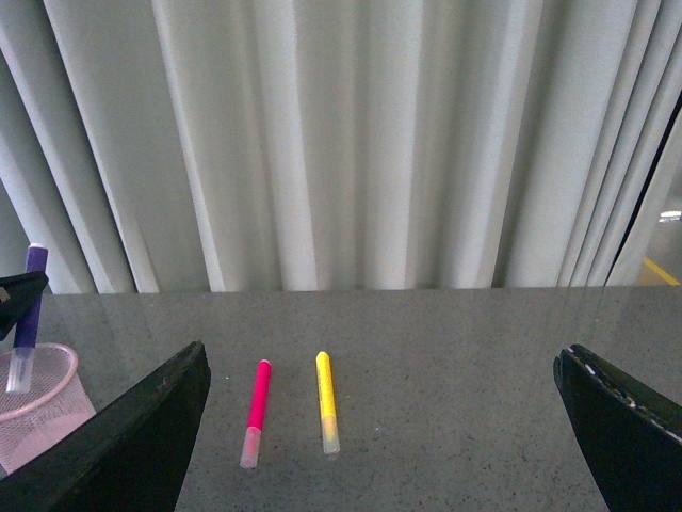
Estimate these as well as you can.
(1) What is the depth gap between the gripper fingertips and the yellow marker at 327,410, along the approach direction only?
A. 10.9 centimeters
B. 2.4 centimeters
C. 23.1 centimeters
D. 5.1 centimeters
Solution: C
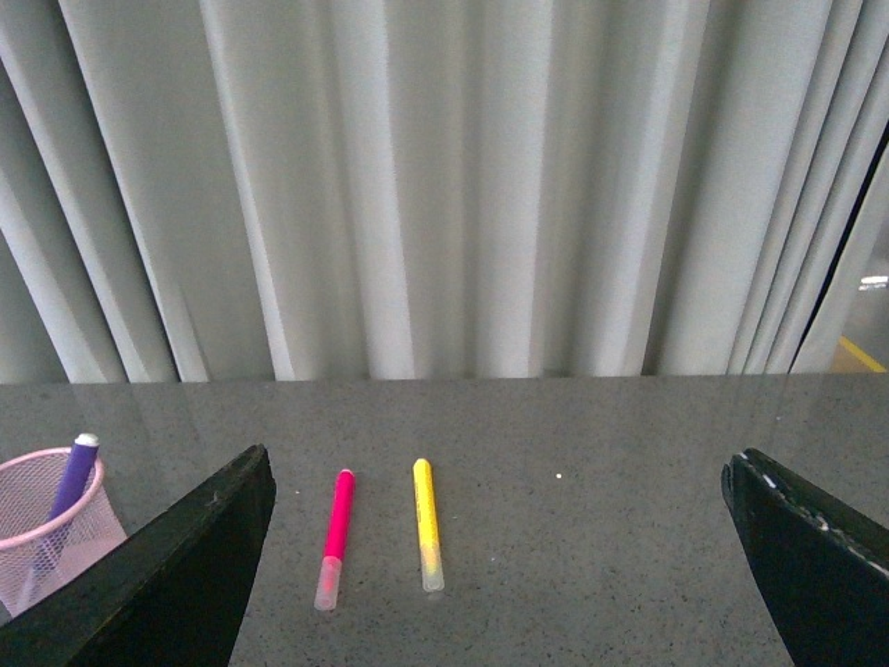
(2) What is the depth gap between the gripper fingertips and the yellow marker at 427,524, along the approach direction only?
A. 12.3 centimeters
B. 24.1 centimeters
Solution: B
